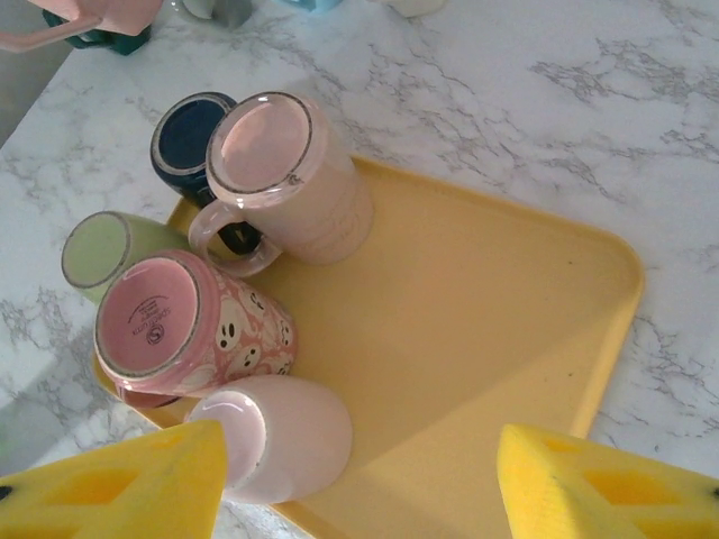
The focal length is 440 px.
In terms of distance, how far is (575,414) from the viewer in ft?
0.916

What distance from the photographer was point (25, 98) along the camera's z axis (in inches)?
22.34

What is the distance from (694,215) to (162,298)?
352mm

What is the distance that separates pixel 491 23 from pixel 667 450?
363 mm

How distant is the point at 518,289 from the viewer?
31.4 centimetres

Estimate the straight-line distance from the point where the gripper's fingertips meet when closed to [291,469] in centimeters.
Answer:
17.4

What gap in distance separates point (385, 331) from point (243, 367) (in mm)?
107

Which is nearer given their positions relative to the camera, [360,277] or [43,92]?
[360,277]

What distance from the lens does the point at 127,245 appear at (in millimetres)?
294

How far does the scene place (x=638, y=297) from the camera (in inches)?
11.01

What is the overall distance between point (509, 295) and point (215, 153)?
221 mm

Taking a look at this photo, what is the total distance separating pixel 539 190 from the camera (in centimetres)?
33.5

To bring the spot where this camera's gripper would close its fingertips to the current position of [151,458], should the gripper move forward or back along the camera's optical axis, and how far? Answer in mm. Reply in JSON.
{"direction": "back", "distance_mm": 20}

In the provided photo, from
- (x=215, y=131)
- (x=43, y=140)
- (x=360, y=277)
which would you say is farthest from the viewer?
(x=43, y=140)

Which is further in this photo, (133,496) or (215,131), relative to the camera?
(215,131)

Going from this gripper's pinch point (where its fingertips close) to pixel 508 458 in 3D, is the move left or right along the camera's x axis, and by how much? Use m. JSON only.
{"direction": "right", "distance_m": 0.029}

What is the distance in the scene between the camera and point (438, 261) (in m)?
0.337

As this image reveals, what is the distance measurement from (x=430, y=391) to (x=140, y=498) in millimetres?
266

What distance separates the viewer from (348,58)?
42.9cm

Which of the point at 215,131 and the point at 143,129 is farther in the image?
the point at 143,129

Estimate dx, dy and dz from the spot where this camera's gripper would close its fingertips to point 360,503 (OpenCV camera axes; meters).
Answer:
(0.000, 0.121, 0.207)

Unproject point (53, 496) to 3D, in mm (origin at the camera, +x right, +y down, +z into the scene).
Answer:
(-44, 32, 63)

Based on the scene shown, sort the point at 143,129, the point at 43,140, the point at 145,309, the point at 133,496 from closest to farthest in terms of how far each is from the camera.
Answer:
the point at 133,496 → the point at 145,309 → the point at 143,129 → the point at 43,140

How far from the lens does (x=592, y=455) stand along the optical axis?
74 mm

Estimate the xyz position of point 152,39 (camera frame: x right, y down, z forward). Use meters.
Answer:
(-0.248, -0.280, 0.524)

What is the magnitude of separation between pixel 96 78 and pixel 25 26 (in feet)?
0.396

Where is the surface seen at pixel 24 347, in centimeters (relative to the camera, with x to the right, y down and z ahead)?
(-33.1, 7.3, 43.2)
